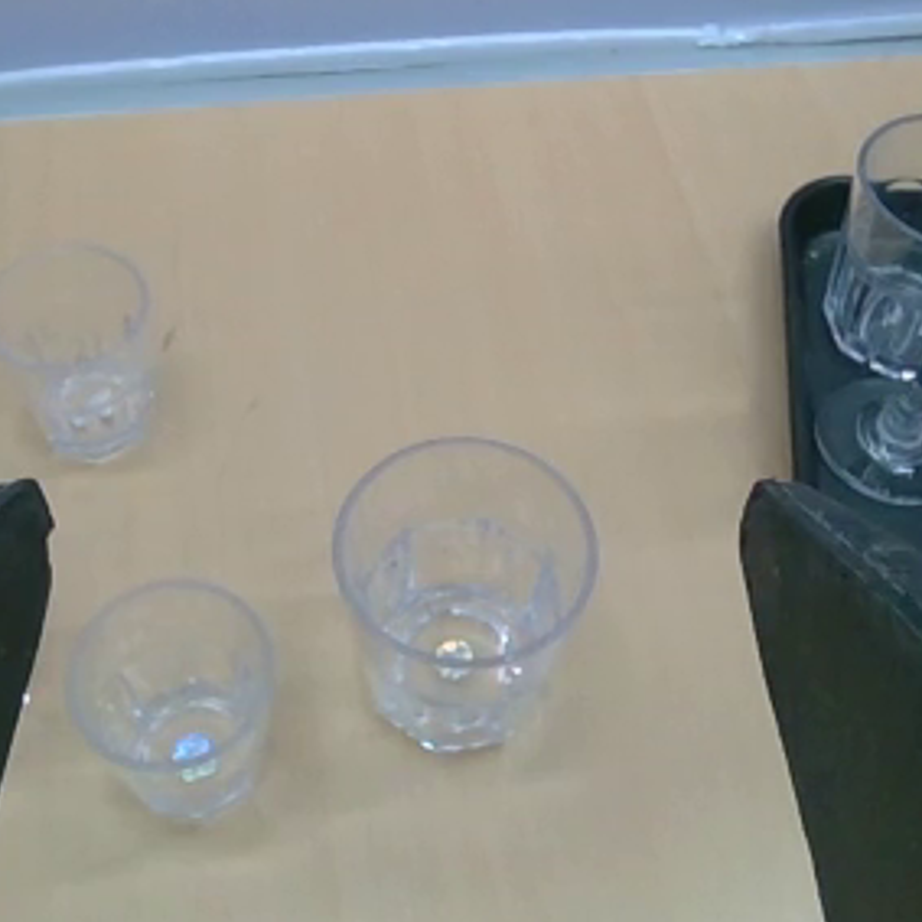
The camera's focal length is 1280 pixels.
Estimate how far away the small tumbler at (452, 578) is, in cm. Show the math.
Physical span ≈ 10.4 cm
Endpoints: (385, 717), (516, 448)
Span in pixels = sqrt((516 - 385)^2 + (717 - 448)^2) = 299 px
Distance = focal length * physical span / span in pixels = 1280 * 10.4 / 299 = 44.5 cm
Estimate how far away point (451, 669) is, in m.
0.40
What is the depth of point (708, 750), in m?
0.45
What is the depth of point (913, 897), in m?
0.10
